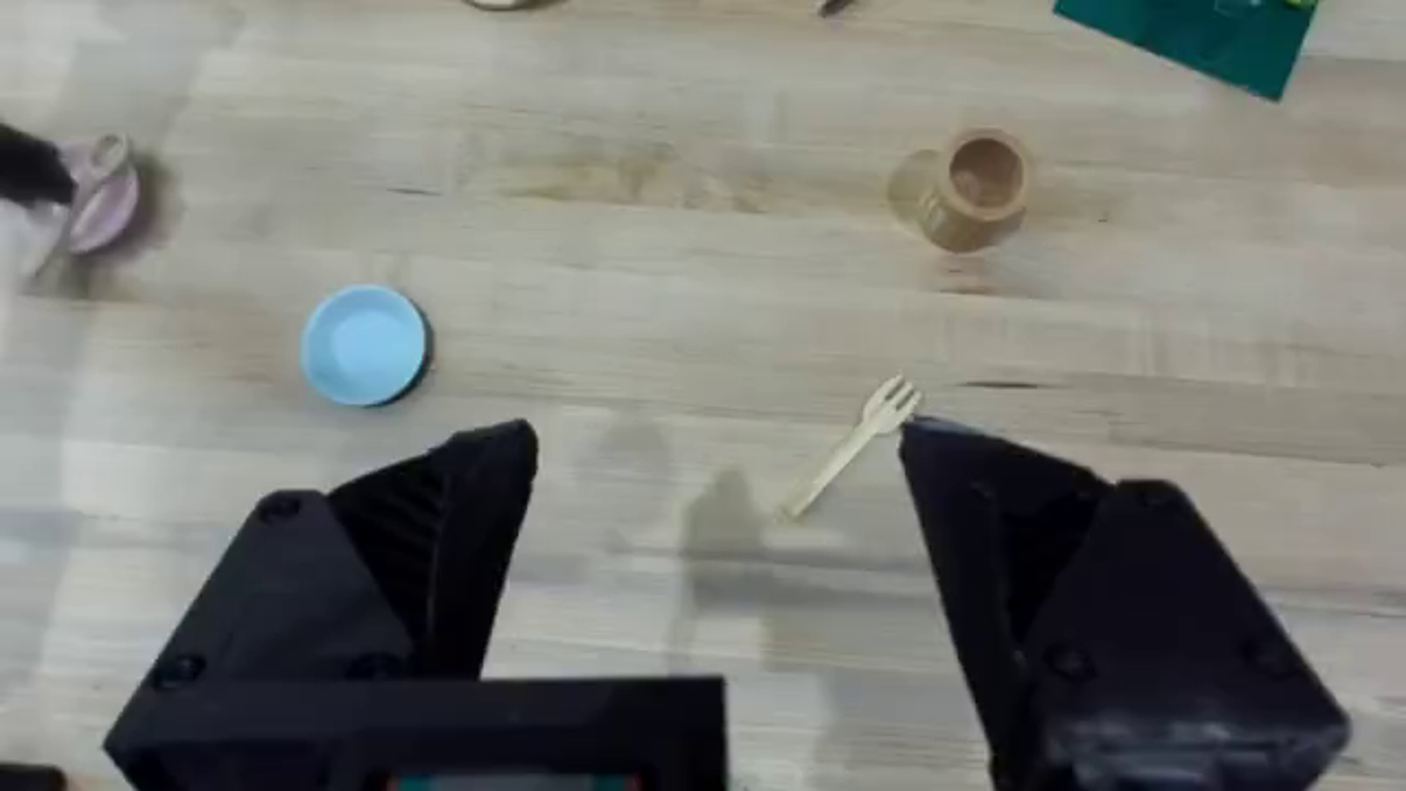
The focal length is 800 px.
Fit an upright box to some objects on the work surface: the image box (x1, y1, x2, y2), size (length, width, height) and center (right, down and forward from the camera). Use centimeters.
wooden cup: [918, 130, 1033, 253]; [6.5, 5.5, 5.8]; [16.7, -12.2, 49.6] cm

